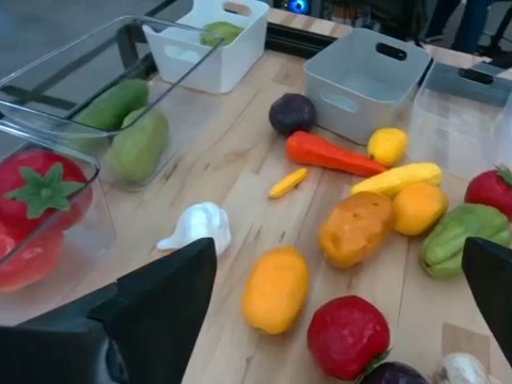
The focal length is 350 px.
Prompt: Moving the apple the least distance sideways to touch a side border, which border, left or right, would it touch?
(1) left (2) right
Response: (2)

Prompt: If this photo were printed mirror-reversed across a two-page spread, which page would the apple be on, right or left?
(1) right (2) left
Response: (2)

